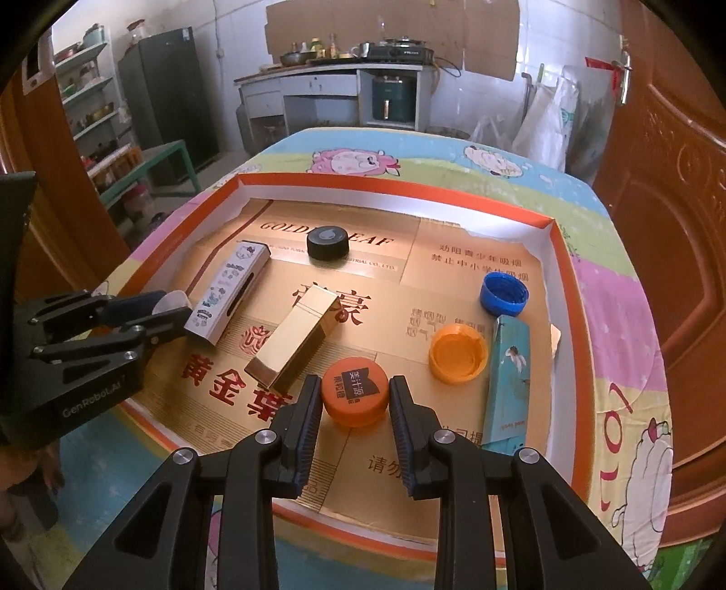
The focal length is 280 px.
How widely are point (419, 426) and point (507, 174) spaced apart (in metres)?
0.35

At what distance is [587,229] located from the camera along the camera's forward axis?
230 mm

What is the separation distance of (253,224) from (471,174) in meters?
0.25

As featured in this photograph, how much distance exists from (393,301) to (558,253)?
0.13m

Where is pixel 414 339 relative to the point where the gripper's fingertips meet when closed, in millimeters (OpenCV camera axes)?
(30, -21, 20)

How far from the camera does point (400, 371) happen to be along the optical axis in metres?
0.14

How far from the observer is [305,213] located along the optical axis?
238mm

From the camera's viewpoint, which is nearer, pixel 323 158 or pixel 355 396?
pixel 355 396

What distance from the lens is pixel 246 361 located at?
0.489ft

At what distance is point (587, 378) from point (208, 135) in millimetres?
2967

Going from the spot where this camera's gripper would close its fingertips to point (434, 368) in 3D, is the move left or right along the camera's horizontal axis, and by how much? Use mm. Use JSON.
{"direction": "right", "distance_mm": 37}

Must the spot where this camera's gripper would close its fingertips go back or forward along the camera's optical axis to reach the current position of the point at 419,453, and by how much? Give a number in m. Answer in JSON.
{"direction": "back", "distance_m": 0.059}

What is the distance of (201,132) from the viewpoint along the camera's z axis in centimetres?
189.7

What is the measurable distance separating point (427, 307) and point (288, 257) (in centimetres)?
10.4

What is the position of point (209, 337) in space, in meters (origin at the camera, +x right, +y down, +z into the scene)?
(-0.088, 0.016, 0.150)

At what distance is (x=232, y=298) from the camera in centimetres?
16.2

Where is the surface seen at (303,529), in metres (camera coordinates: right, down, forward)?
(-0.024, 0.098, 0.096)

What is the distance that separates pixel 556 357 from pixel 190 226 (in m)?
0.29

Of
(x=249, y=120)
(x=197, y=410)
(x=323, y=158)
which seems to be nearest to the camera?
(x=197, y=410)

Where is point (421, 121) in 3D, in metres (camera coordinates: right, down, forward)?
(0.357, -1.055, 1.274)

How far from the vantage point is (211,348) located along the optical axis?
0.15 meters

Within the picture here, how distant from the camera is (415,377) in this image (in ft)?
0.45

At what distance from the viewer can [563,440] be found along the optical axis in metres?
0.10

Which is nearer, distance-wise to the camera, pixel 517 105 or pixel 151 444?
pixel 151 444

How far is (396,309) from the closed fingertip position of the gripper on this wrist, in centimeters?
5.3

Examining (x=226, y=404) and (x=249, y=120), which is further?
(x=249, y=120)

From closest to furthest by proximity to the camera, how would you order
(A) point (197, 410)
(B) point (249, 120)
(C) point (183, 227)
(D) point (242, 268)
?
1. (A) point (197, 410)
2. (D) point (242, 268)
3. (C) point (183, 227)
4. (B) point (249, 120)
